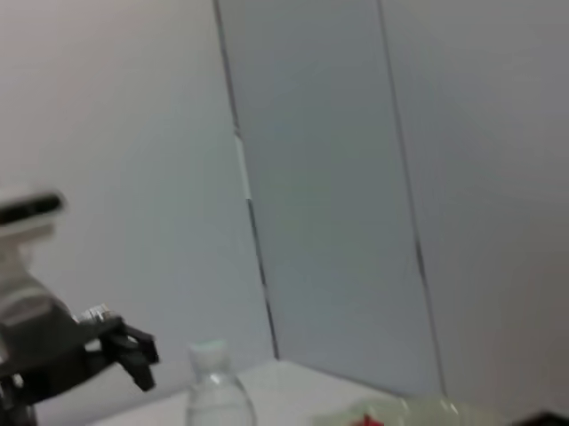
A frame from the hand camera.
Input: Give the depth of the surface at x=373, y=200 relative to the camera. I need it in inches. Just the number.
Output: 27.7
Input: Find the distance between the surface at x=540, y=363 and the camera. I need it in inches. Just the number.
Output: 21.3
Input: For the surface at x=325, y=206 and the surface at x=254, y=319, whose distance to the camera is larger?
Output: surface at x=254, y=319
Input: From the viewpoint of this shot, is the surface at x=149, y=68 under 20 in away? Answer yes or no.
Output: No.
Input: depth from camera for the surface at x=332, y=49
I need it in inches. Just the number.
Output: 28.7
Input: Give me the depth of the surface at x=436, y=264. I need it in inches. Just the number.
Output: 24.8
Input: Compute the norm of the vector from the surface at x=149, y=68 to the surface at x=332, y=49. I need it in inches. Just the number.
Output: 13.7
